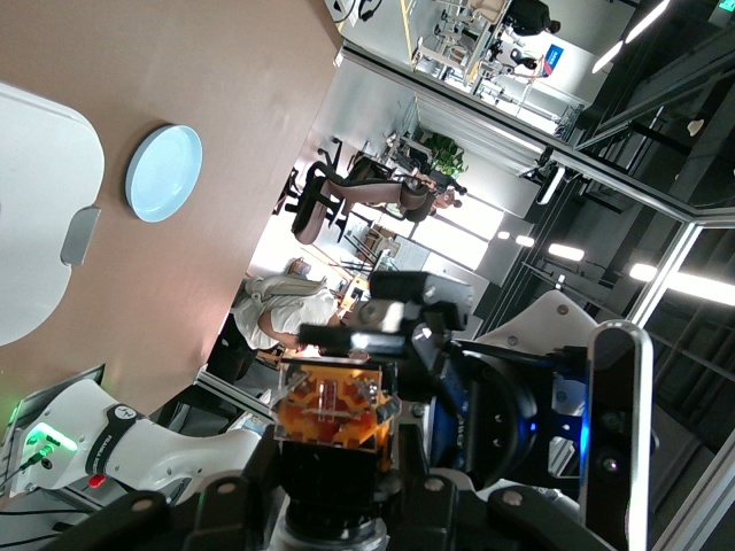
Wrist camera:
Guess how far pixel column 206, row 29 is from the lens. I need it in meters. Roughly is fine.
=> 0.73 m
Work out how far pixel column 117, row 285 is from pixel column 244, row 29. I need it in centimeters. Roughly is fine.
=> 54 cm
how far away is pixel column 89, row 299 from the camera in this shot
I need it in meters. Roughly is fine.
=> 0.77 m
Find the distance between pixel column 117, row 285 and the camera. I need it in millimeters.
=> 830 mm
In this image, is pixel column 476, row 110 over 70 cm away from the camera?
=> Yes
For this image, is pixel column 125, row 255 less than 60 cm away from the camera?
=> No
